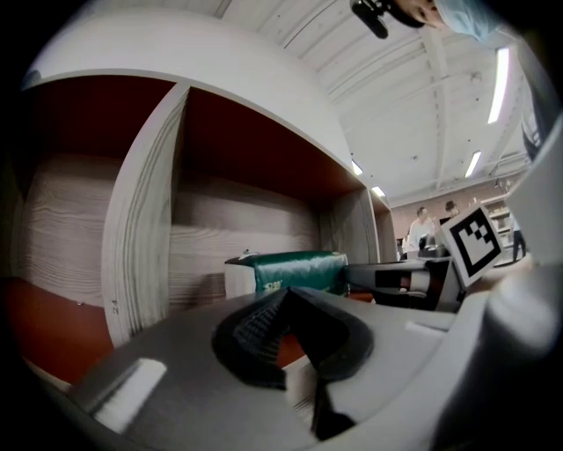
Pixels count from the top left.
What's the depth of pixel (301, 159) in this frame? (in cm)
16.5 centimetres
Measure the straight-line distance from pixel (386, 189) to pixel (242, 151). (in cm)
456.5 centimetres
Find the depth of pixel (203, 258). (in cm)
16.2 centimetres
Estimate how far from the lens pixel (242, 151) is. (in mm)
146 millimetres
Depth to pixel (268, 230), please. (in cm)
23.5 centimetres
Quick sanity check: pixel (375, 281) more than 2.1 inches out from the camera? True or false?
true
